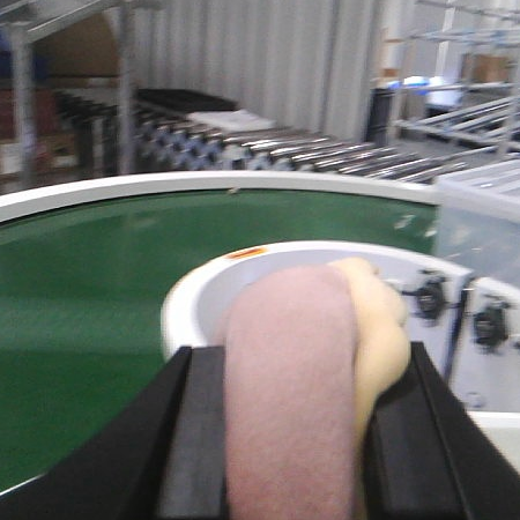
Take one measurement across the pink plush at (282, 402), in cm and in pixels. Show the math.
Real size ≈ 2.5 cm
Opposite edges: (224, 402), (353, 402)
Apparent size = 353 − 224 = 129 px
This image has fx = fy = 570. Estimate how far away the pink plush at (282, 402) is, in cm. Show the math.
Depth = focal length × real size ÷ apparent size = 570 × 2.5 ÷ 129 = 11.0 cm
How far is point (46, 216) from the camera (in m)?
1.24
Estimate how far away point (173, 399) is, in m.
0.11
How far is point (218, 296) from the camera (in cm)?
96.0
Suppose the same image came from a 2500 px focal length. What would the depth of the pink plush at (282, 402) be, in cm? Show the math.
Depth = focal length × real size ÷ apparent size = 2500 × 2.5 ÷ 129 = 48.4 cm
